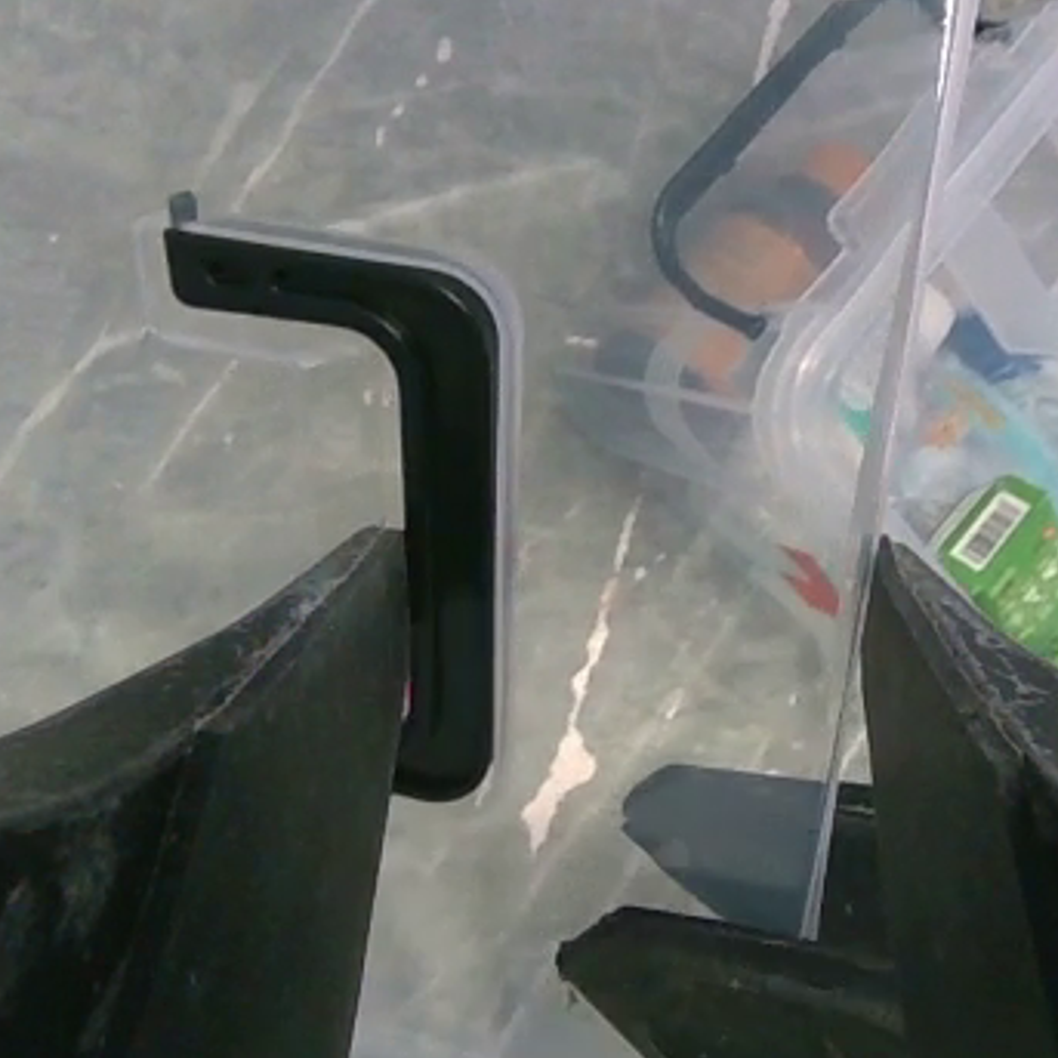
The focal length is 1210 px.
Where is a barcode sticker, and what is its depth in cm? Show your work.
Location: (1010, 510)
Edge pixels: (965, 563), (1016, 498)
Span in pixels = √((1016 − 965)² + (563 − 498)²) = 83 px
Real span ≈ 2.1 cm
Distance from the camera = focal length × real span ÷ span in pixels = 1210 × 2.1 ÷ 83 = 30.6 cm
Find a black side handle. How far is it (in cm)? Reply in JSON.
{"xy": [411, 303], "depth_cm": 13.3}
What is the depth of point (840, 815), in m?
0.181
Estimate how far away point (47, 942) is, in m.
0.063
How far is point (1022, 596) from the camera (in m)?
0.297
